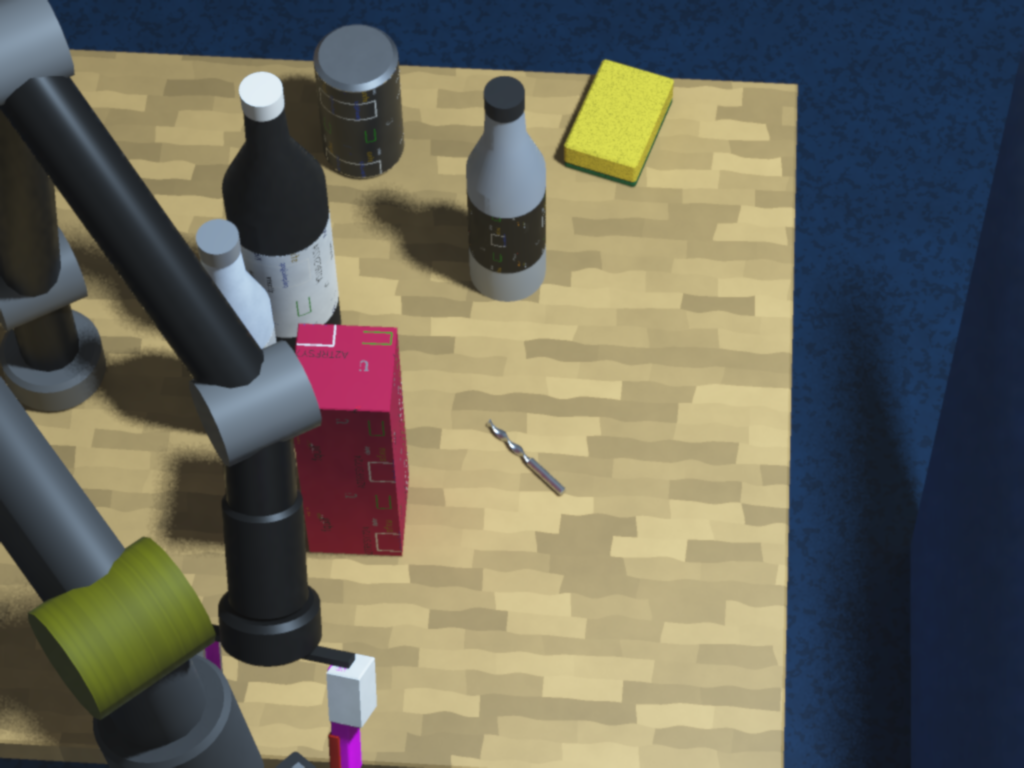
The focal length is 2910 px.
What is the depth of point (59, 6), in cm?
346.6
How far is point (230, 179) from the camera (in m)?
2.099
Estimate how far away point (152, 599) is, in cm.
141.4
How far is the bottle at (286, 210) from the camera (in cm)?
211.9
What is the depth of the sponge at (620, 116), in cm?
248.0
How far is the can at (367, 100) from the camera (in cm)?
227.1
